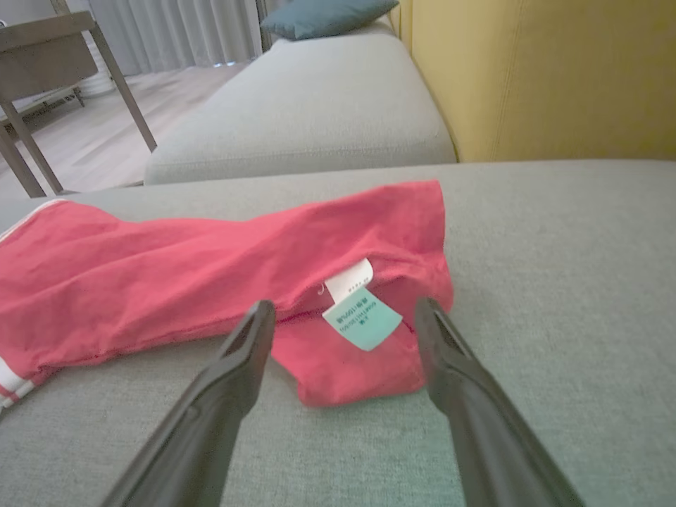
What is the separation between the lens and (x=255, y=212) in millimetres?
336

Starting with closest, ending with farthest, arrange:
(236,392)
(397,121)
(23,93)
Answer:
(236,392), (397,121), (23,93)

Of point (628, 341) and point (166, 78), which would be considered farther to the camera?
point (166, 78)

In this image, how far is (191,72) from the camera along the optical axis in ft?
10.847

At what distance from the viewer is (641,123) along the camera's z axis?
0.450 m

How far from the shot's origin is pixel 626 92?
429 millimetres

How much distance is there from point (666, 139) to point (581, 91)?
153 millimetres

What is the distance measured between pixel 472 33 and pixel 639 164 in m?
0.303

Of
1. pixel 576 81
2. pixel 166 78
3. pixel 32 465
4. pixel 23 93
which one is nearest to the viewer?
pixel 32 465

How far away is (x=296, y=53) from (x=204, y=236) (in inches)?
46.47

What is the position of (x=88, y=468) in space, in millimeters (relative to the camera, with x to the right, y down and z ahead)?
(-126, 108, 162)

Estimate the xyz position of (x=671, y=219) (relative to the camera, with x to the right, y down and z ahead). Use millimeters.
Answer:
(269, -28, 273)

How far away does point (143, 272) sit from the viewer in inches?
8.17

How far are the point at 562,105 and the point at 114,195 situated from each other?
1.895 ft

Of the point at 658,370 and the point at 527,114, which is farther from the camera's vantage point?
the point at 527,114

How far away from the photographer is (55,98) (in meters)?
2.677

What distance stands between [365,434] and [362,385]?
0.023m

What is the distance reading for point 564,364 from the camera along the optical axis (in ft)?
0.586

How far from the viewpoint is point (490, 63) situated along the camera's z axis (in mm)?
475

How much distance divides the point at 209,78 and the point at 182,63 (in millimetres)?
801

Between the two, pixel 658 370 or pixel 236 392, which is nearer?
pixel 236 392

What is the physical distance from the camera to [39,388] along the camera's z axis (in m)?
0.200

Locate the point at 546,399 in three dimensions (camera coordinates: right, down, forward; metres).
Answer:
(0.104, 0.073, 0.165)
